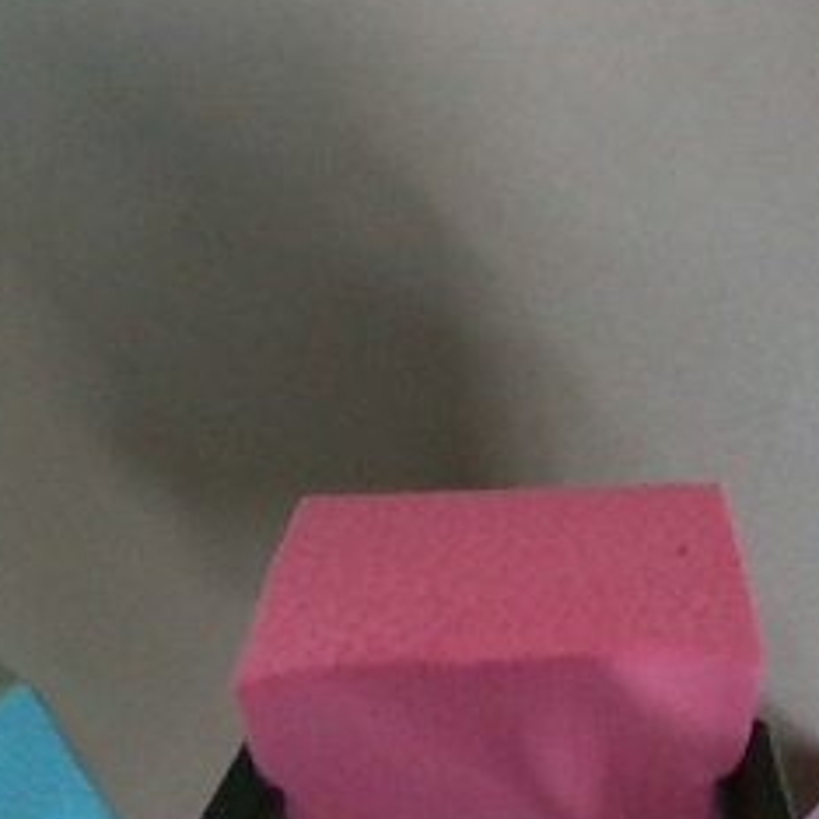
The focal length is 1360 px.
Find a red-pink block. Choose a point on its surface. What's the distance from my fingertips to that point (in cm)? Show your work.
Where the fingertips would meet: at (509, 785), depth ≈ 16.4 cm
Red-pink block: at (495, 691), depth ≈ 13.8 cm
Forward = object depth - fingertip depth = 13.8 - 16.4 = -2.6 cm
Right of the fingertips ≈ 0.0 cm
Down from the fingertips ≈ -1.9 cm
Distance = √(forward² + right² + down²) = √((-2.6)² + 0.0² + (-1.9)²) = 3.2 cm
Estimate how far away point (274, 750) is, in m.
0.139
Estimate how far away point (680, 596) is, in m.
0.151
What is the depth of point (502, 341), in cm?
29.3
